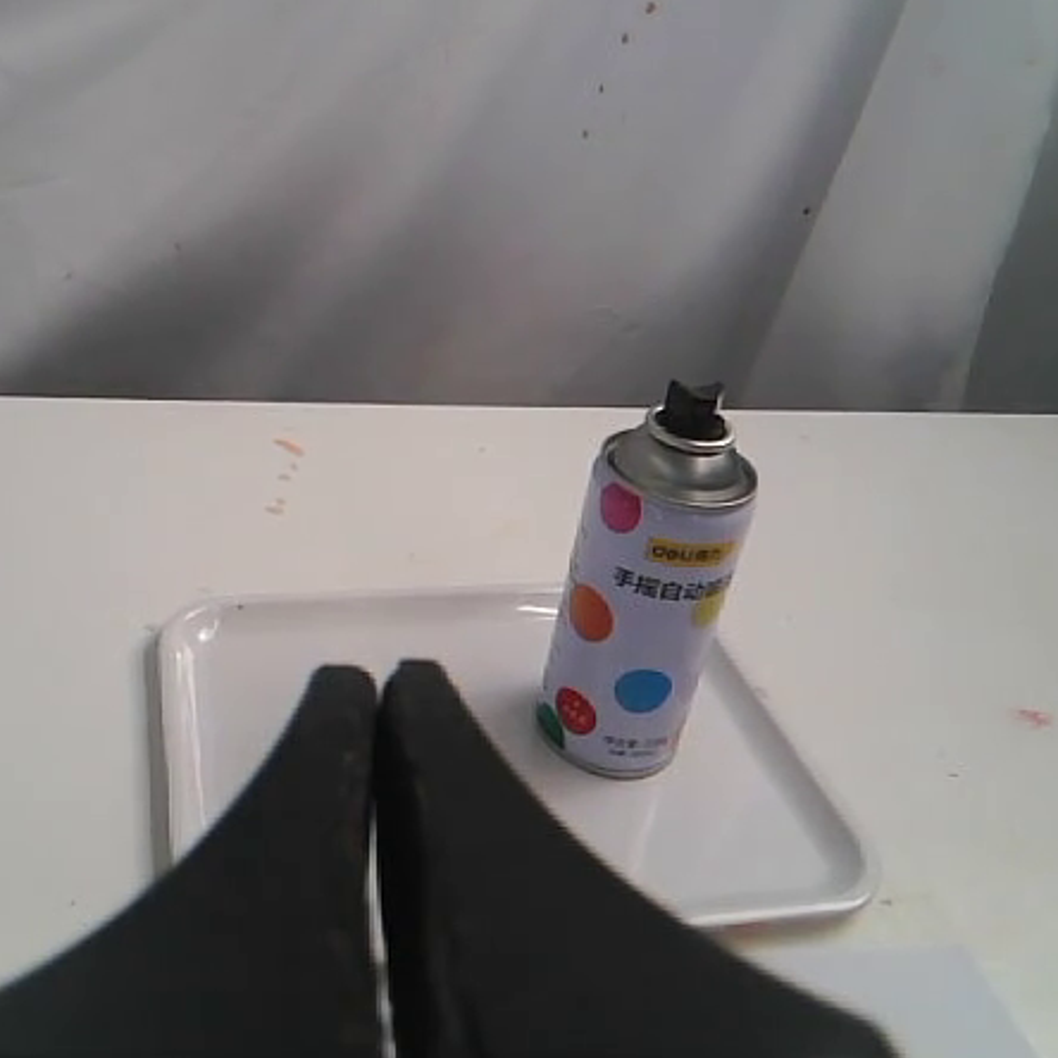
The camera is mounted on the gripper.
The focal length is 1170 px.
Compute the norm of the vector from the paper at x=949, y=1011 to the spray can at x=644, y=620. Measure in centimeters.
16.5 cm
